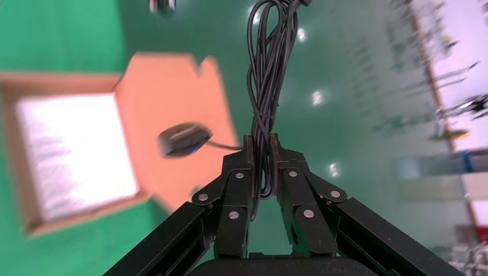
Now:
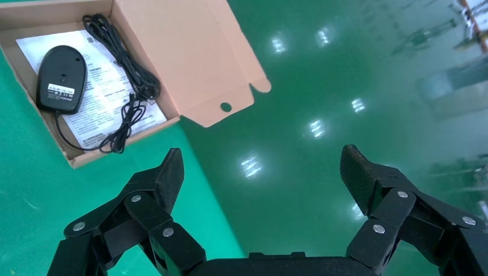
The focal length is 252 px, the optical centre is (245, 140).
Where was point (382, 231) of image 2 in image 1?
on the gripper
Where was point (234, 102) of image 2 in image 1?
hidden
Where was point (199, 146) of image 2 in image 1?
hidden
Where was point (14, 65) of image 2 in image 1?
[17, 129]
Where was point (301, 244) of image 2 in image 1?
out of view
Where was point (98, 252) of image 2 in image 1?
on the gripper
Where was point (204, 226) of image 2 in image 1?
out of view
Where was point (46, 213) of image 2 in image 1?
out of view
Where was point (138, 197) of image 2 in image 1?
on the gripper
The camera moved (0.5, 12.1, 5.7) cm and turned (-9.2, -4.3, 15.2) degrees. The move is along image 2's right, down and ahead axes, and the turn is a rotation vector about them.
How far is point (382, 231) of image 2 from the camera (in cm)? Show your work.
In image 1: it moves with the camera, so can't triangulate
Estimated depth ≈ 7.9 cm
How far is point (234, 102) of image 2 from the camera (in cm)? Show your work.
In image 1: hidden, so can't triangulate
Estimated depth ≈ 49.8 cm
